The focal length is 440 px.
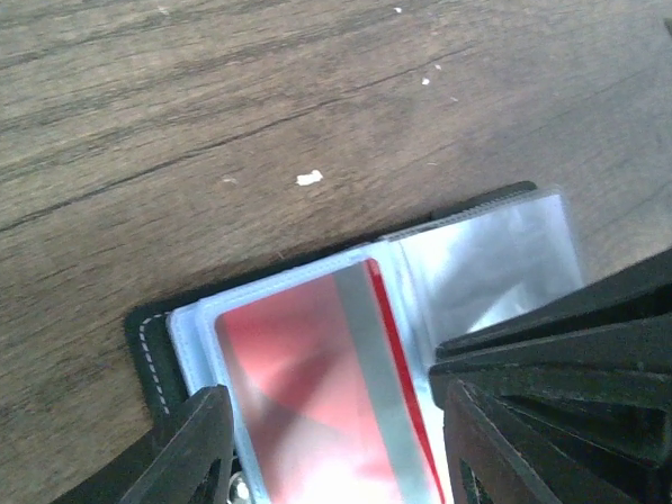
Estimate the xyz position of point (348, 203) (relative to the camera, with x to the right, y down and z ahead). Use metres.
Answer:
(0.004, -0.016, 0.145)

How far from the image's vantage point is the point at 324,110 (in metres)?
0.144

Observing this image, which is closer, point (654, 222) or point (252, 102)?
point (252, 102)

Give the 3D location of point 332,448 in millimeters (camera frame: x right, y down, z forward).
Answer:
(-1, 55, 122)

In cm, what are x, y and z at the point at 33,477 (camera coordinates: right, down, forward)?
(-7.3, 5.4, 10.5)

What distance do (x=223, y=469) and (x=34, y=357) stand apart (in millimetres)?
58

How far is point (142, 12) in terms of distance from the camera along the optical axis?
12.2cm

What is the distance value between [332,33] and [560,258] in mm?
122

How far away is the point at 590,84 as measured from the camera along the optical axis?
0.202 m

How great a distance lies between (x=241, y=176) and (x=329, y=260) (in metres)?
0.036

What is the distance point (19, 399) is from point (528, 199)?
175 mm

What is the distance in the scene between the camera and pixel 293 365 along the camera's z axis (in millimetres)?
119

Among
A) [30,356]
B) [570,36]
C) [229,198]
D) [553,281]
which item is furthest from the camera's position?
[570,36]

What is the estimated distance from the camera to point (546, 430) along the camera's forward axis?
12.9 centimetres

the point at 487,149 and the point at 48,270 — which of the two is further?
the point at 487,149

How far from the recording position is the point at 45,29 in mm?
112

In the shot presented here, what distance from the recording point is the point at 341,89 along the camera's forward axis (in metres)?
0.147

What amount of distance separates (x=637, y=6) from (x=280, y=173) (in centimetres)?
21.7

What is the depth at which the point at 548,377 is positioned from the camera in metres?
0.107

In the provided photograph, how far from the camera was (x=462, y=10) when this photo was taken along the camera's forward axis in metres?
0.172

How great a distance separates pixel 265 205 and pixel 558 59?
153 millimetres

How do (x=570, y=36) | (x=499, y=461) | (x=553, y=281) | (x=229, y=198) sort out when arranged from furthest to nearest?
1. (x=570, y=36)
2. (x=553, y=281)
3. (x=229, y=198)
4. (x=499, y=461)

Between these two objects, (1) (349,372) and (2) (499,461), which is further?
(1) (349,372)
